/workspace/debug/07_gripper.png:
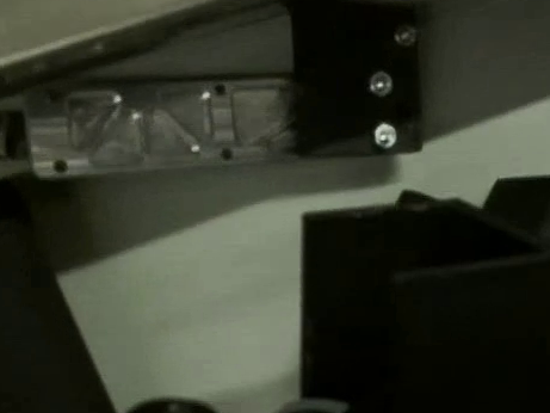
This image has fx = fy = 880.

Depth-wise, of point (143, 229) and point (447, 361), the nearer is point (447, 361).
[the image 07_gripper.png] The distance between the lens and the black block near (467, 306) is 127 millimeters.
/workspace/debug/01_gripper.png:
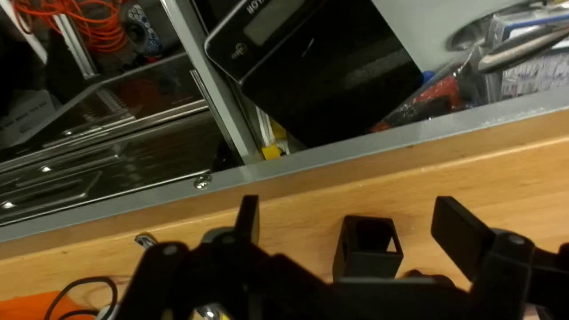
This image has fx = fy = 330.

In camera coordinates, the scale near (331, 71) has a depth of 331 millimeters.
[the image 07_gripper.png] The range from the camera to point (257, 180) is 219 millimeters.
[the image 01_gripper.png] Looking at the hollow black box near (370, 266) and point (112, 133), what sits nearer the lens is the hollow black box near (370, 266).
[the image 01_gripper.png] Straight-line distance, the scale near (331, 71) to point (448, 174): 149 millimeters.
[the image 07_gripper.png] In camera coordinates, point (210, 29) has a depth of 211 millimeters.
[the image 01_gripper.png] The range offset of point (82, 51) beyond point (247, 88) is 754 millimeters.
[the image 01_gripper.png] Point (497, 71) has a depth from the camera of 327 millimeters.
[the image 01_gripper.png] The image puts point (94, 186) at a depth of 453 millimeters.
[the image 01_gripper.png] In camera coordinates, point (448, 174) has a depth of 269 millimeters.
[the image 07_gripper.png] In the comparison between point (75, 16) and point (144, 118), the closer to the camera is point (75, 16).
